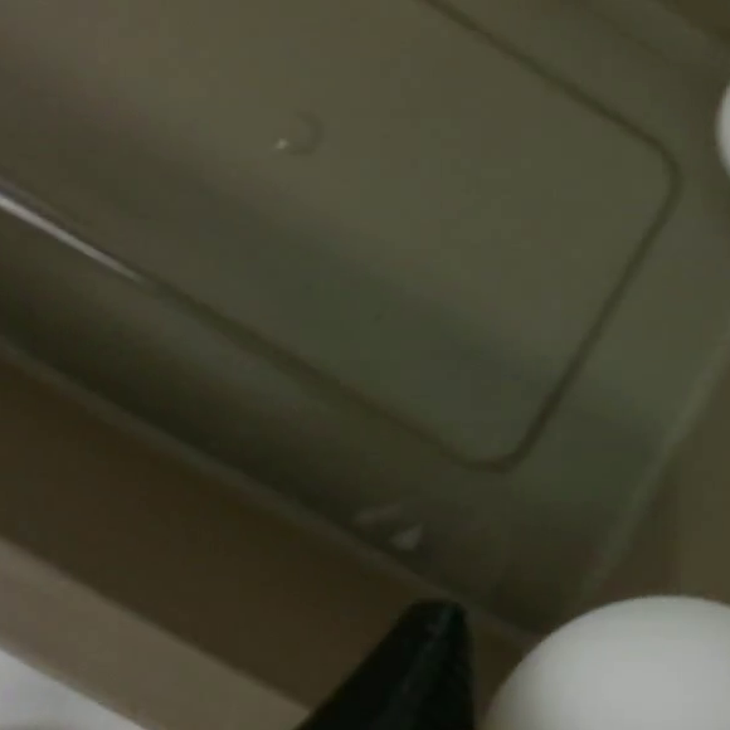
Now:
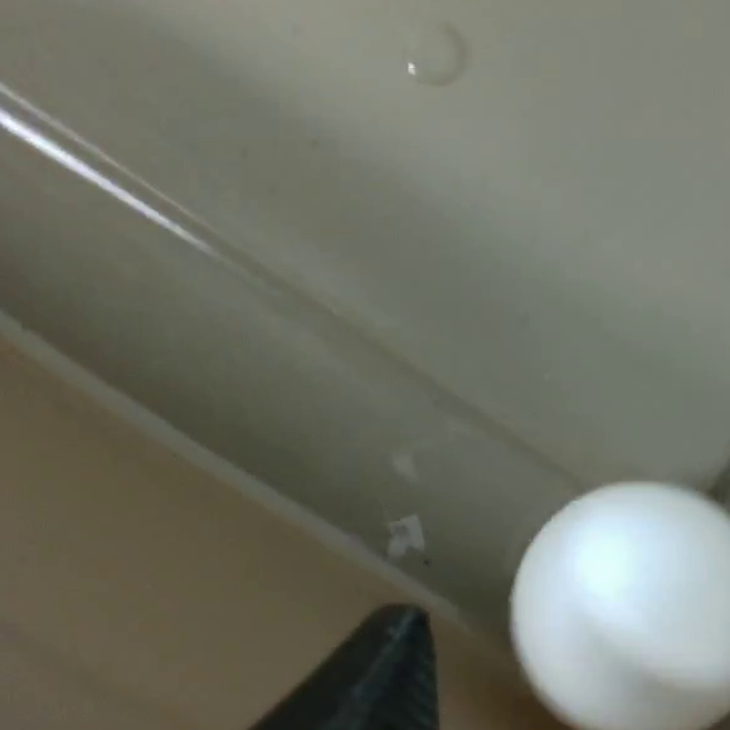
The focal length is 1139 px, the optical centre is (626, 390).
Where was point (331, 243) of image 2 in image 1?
[226, 272]
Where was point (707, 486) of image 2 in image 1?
[517, 441]
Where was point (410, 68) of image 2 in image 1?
[281, 143]
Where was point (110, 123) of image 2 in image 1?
[55, 189]
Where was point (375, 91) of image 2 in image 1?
[256, 160]
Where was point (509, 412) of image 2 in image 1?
[366, 392]
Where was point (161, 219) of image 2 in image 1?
[96, 258]
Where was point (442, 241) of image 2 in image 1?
[310, 268]
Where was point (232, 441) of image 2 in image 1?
[154, 420]
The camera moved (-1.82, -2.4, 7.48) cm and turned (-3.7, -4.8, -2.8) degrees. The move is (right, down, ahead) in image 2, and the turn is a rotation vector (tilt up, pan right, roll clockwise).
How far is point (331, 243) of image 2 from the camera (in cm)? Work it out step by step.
Match in image 1: (226, 272)
Lens distortion: small
Without the rotation = (226, 272) rotated by (3.7, 4.8, 2.8) degrees = (335, 184)
Parallax in y = 184 - 243 = -59 px
Pixels from centre = 184 - 390 = -206 px
Depth = (focal length · move down - pixels from centre · move ahead) / parallax = (1139 · (-2.4) - (-206) · 7.48) / (-59) = (-2733.6 - (-1540.88)) / (-59) = -1192.72 / (-59) = 20.2 cm
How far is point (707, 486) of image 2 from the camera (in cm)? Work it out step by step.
Match in image 1: (517, 441)
Lens distortion: small
Without the rotation = (517, 441) rotated by (3.7, 4.8, 2.8) degrees = (612, 364)
Parallax in y = 364 - 486 = -122 px
Pixels from centre = 364 - 390 = -26 px
Depth = (focal length · move down - pixels from centre · move ahead) / parallax = (1139 · (-2.4) - (-26) · 7.48) / (-122) = (-2733.6 - (-194.48)) / (-122) = -2539.12 / (-122) = 20.8 cm
